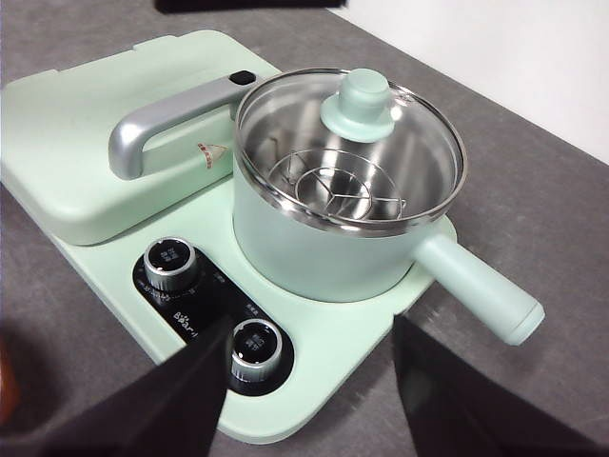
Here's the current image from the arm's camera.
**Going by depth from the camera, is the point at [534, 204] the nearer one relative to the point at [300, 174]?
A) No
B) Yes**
A

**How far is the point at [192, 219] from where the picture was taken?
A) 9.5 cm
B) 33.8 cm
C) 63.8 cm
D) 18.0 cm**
B

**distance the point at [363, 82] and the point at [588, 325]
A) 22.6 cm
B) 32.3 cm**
B

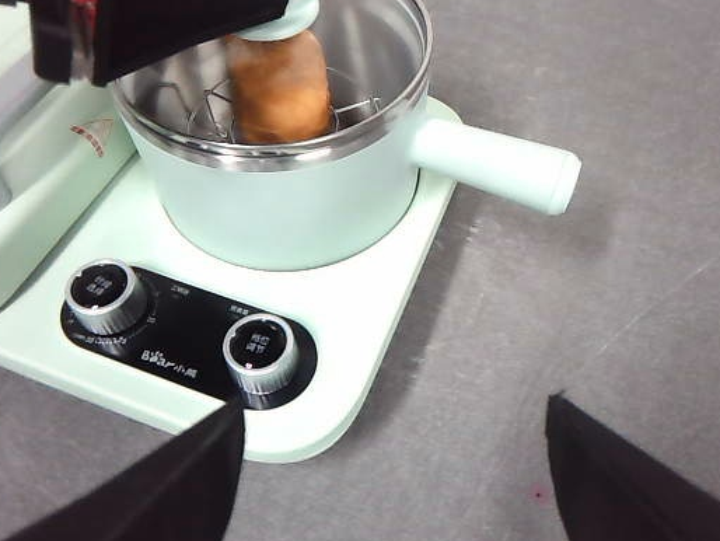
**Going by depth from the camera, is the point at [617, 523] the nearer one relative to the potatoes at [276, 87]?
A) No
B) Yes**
B

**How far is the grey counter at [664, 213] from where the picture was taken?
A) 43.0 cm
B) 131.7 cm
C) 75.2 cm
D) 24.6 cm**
A

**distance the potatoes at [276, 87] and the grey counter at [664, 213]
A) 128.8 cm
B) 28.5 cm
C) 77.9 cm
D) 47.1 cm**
B

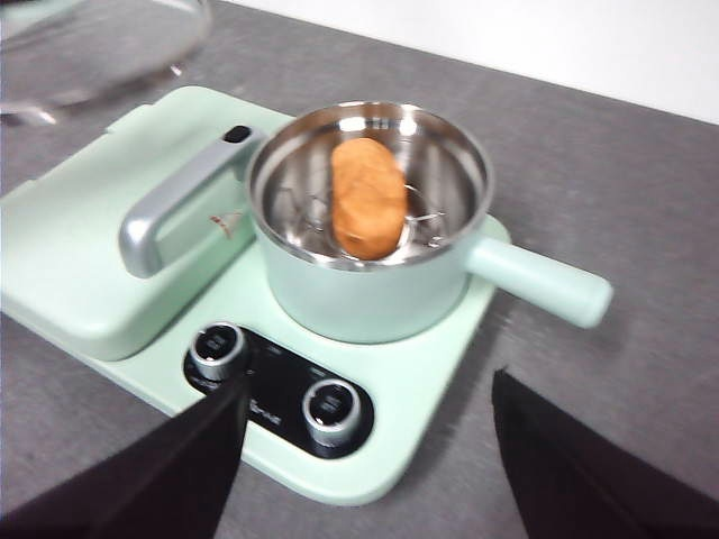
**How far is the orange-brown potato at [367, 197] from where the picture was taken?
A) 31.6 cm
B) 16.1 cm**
A

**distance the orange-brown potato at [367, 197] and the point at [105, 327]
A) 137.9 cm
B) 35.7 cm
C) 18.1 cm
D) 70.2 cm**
C

